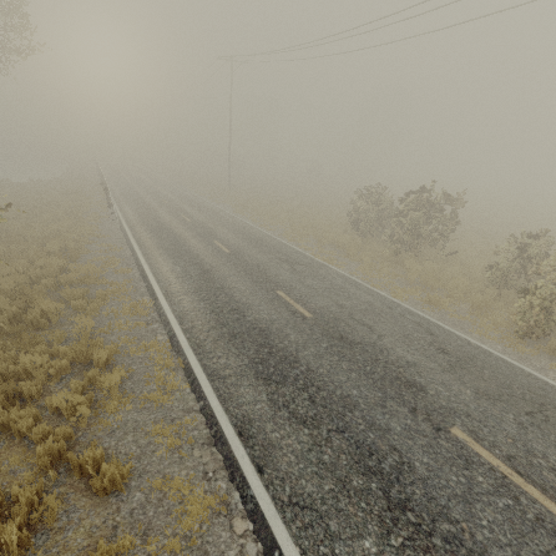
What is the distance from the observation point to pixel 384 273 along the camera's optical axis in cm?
1689

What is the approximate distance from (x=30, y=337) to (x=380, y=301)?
10.1 meters

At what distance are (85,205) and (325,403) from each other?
24.5 metres

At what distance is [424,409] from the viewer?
288 inches

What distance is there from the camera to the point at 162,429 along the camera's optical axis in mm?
6653

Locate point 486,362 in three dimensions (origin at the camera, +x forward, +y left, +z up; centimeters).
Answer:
(943, -499, -204)

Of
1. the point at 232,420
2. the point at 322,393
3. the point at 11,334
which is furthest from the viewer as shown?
the point at 11,334

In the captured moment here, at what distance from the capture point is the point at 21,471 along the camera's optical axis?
571 cm

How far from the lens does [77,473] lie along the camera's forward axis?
5598 millimetres

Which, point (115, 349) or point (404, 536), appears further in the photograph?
point (115, 349)

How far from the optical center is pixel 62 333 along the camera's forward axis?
30.9 ft

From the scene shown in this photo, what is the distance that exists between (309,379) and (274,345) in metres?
1.62

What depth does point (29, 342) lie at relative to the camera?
8983 millimetres

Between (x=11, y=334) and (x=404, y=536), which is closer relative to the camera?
(x=404, y=536)

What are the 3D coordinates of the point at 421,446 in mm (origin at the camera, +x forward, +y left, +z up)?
(6323, -2359, -2784)

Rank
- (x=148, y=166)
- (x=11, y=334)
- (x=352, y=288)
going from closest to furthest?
(x=11, y=334) < (x=352, y=288) < (x=148, y=166)

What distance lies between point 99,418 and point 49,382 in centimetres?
180

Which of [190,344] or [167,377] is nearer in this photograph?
[167,377]

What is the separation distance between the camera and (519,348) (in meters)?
10.5

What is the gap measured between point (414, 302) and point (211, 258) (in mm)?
8097

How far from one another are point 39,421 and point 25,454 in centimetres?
81

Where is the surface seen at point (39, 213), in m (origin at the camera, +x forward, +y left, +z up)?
(23.95, 14.13, 3.69)

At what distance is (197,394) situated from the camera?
7710 mm
